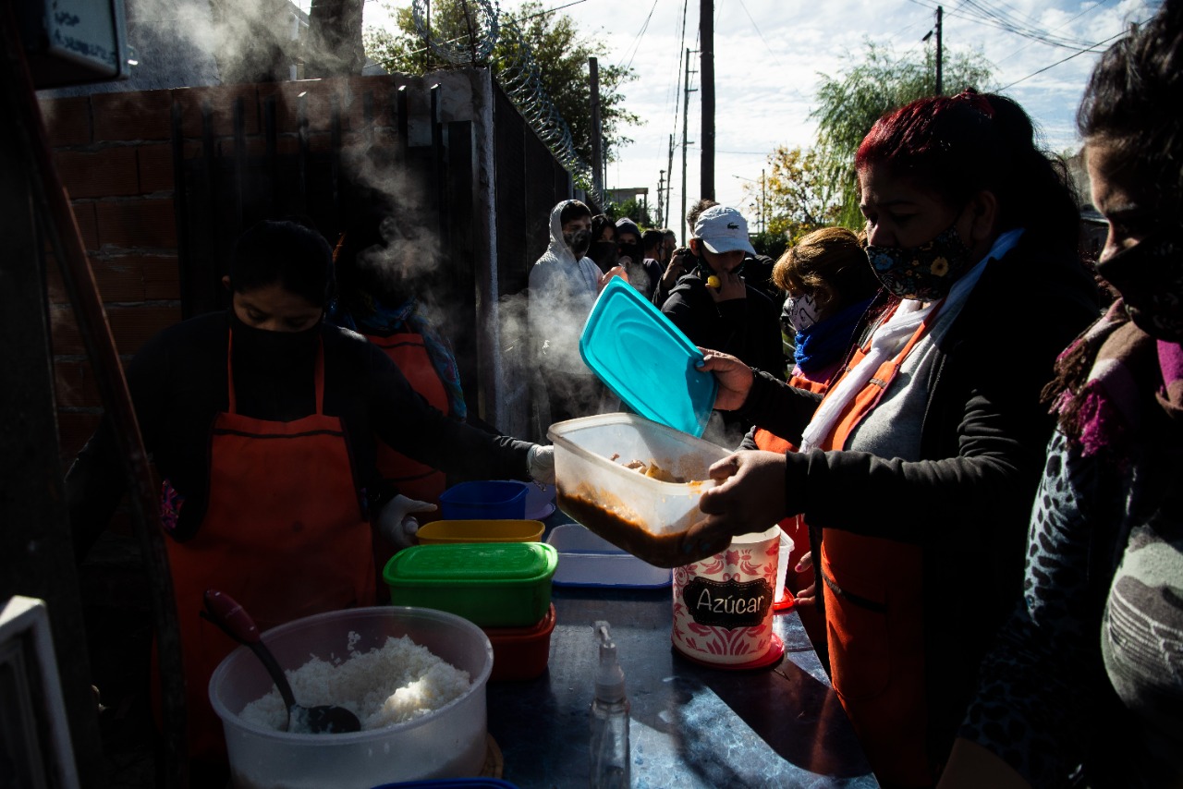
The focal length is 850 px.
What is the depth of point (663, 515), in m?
1.14
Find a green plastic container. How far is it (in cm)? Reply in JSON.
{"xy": [476, 581], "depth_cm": 121.9}
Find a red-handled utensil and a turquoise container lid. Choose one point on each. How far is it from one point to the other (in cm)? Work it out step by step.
Red-handled utensil: pixel (254, 642), depth ≈ 103.9 cm
Turquoise container lid: pixel (647, 359), depth ≈ 156.2 cm
Gap in the image plane ≈ 63.3 cm
Depth gap = 156.2 - 103.9 = 52.3 cm
Distance = √(gap in the image plane² + depth gap²) = √(63.3² + 52.3²) = 82.1 cm
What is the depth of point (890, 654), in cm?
122.6
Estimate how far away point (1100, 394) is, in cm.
89.8
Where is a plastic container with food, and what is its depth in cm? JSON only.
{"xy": [633, 490], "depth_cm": 117.3}
